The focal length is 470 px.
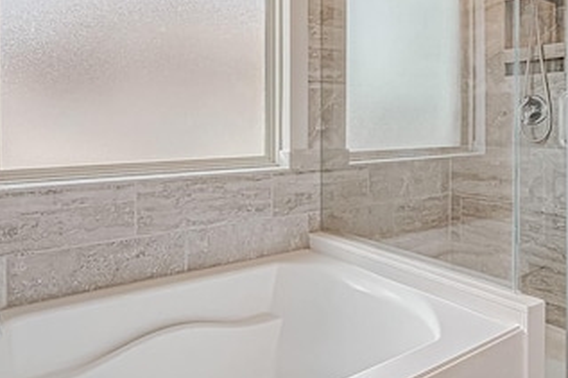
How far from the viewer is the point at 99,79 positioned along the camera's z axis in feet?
5.65

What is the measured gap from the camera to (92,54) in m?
1.69

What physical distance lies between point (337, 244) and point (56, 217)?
1.09 meters

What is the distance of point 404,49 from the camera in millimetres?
2310

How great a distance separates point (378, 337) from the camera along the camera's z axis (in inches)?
67.1

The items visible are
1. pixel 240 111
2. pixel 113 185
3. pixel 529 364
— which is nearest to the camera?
pixel 529 364

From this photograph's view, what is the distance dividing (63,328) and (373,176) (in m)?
1.42

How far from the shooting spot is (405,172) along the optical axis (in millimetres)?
2350

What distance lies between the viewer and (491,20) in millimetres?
2069

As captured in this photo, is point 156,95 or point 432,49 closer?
point 156,95

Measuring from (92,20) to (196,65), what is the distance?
43 cm

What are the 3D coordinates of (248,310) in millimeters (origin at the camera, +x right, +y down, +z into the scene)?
(-135, 453, 1922)

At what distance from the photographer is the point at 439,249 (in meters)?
2.17

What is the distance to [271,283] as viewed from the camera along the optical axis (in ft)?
6.46

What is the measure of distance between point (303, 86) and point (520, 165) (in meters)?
0.98

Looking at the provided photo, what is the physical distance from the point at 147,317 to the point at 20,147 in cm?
72

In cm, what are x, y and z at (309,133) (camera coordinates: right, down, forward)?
(12, -27, 220)

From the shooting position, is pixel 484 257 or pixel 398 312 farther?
pixel 484 257

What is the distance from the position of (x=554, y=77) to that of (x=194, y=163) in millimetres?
1507

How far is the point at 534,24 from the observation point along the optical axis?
1.86 meters

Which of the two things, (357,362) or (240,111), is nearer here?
(357,362)

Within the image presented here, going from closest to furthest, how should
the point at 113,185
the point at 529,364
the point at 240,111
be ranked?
the point at 529,364, the point at 113,185, the point at 240,111

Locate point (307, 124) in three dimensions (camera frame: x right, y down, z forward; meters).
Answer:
(0.11, -0.31, 2.19)
